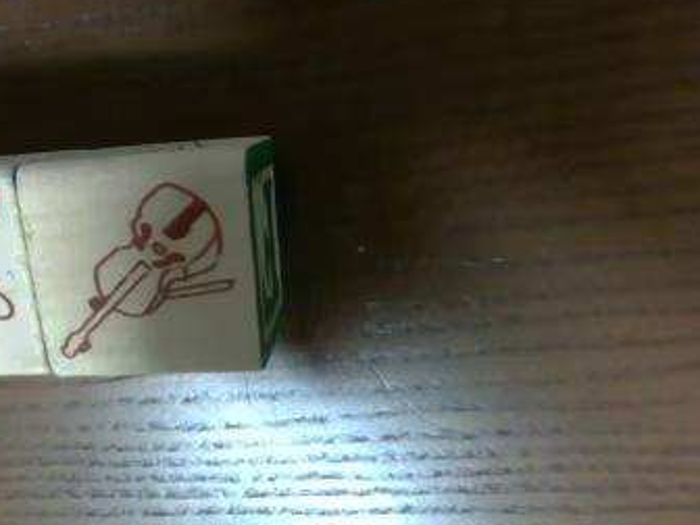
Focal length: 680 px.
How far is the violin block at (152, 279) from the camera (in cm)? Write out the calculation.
Real span ≈ 2.9 cm
Edge pixels: (143, 148), (159, 372)
Span in the image = √((159 - 143)² + (372 - 148)²) = 225 px
Distance from the camera = focal length · real span / span in the image = 680 · 2.9 / 225 = 8.8 cm
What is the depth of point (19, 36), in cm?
11.0
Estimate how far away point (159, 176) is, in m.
0.08
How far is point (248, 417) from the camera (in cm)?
12.7
